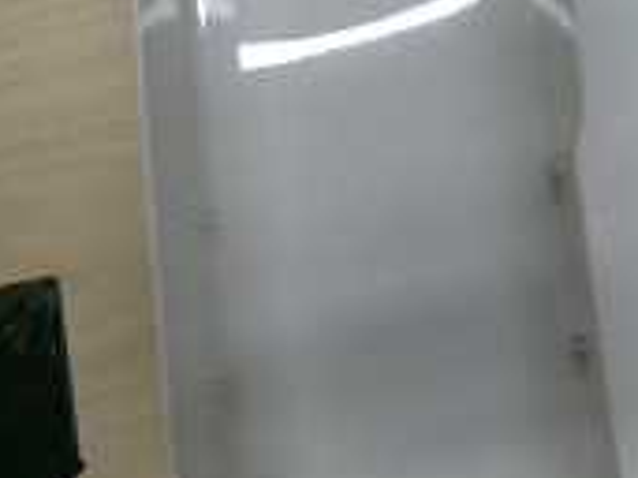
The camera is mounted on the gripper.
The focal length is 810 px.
(1) Depth of the spot at (319, 267) from the viewer?
(A) 3 inches
(B) 1 inch
(C) 7 inches
(D) 2 inches
Solution: (C) 7 inches
(2) From where this photo was taken, how far away is the spot at (468, 308)?
(A) 3 inches
(B) 11 inches
(C) 7 inches
(D) 4 inches
Solution: (C) 7 inches
(3) For this image, determine the depth of the spot at (546, 461).
(A) 10 inches
(B) 4 inches
(C) 3 inches
(D) 7 inches
Solution: (D) 7 inches
(4) Which is closer: the spot at (576, 468), the spot at (180, 188)?
(A) the spot at (576, 468)
(B) the spot at (180, 188)
Solution: (A) the spot at (576, 468)
